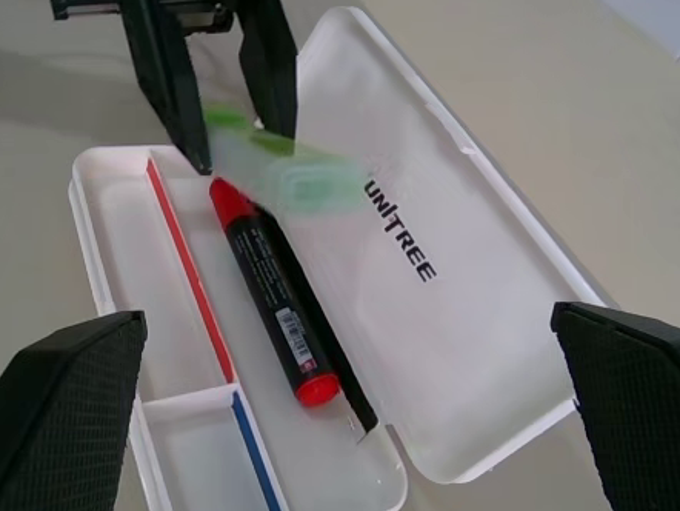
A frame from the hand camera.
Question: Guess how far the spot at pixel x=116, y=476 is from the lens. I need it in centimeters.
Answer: approximately 8.4 centimeters

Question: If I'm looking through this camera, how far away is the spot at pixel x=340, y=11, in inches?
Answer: approximately 10.1 inches

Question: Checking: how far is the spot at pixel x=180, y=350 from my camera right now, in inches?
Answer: approximately 9.8 inches

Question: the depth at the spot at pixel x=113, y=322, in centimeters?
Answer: approximately 9.0 centimeters

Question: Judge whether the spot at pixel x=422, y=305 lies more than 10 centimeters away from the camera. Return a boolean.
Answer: true

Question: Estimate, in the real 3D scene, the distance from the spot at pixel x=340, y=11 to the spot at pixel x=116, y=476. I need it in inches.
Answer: approximately 8.7 inches

